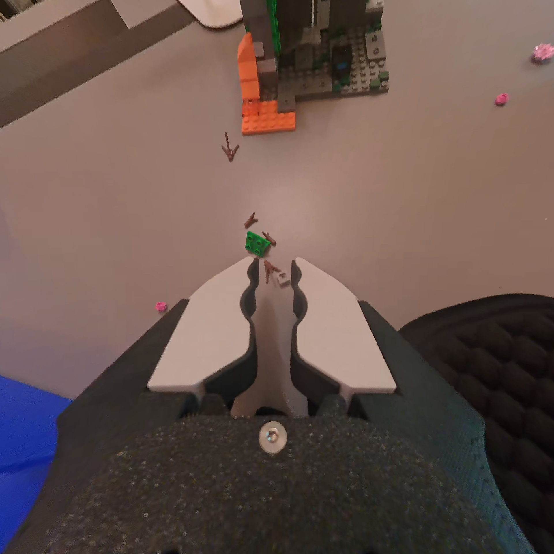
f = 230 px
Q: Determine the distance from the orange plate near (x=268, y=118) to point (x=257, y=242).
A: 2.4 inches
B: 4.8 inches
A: B
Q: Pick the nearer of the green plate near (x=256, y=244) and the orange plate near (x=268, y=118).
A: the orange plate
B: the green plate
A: B
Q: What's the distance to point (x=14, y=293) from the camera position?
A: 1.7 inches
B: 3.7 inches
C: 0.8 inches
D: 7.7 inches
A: D
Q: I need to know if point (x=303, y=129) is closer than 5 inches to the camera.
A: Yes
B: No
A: B
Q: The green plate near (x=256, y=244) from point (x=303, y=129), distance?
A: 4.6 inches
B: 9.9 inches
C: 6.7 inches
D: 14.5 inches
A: A
